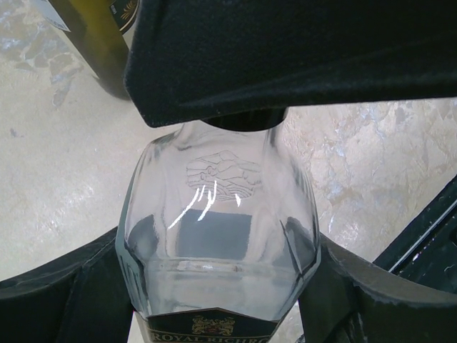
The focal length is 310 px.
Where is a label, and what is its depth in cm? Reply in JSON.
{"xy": [215, 325], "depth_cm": 11.0}
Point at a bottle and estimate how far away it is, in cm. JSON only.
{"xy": [217, 239], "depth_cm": 10.9}
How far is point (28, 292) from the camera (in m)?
0.063
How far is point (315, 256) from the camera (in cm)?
9.9
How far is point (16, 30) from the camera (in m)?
0.355
